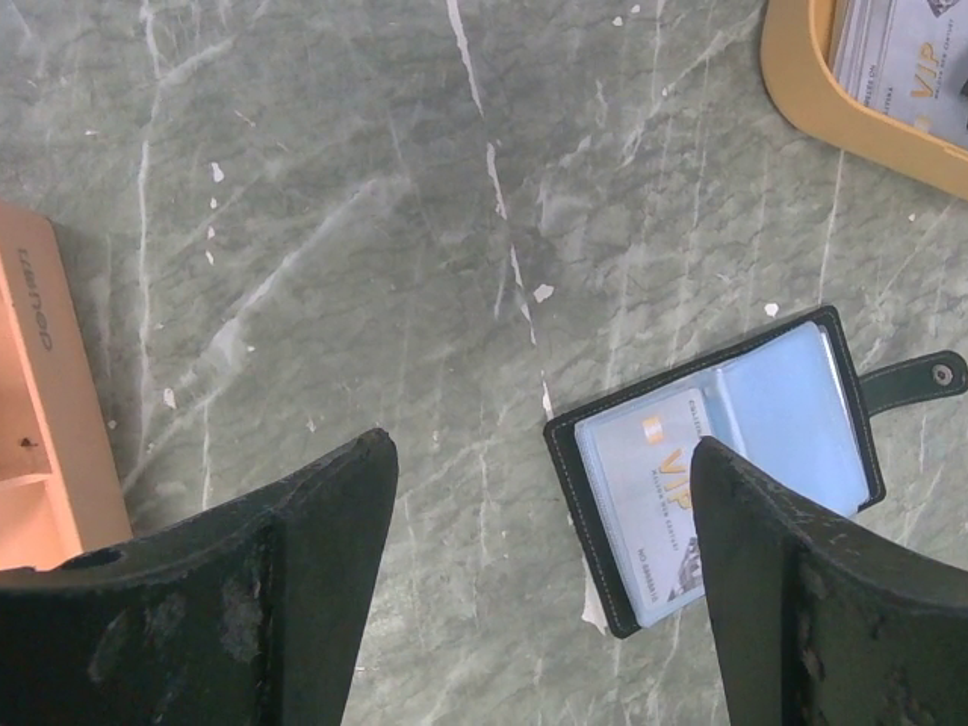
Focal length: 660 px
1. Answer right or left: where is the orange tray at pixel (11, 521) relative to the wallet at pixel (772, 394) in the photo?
Left.
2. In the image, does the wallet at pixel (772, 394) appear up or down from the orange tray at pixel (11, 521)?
Up.
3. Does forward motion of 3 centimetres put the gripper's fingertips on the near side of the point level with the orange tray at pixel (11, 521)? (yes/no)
No.
